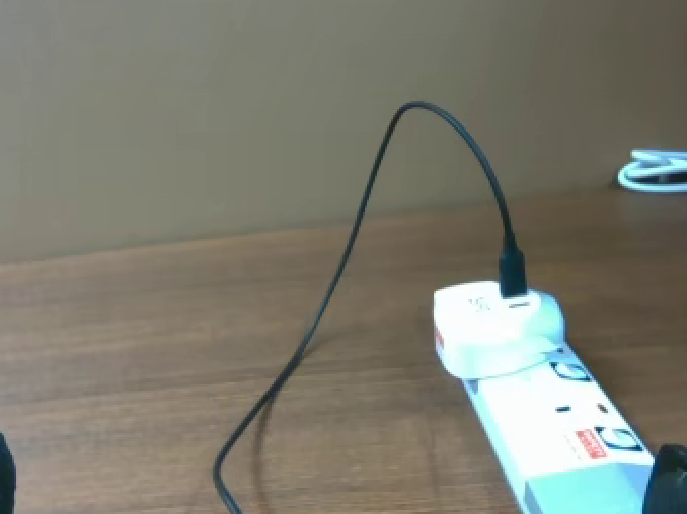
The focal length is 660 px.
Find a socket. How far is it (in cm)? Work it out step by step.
Pixel: (550, 430)
Opposite edges: (511, 486), (633, 431)
Apparent size = √((633 - 511)² + (486 - 431)²) = 134 px
Actual size ≈ 6.7 cm
Depth = focal length · actual size / apparent size = 660 · 6.7 / 134 = 33.0 cm
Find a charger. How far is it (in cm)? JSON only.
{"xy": [499, 332], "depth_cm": 35.3}
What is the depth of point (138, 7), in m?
0.548
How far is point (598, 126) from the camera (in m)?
0.614
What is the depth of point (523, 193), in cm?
64.0
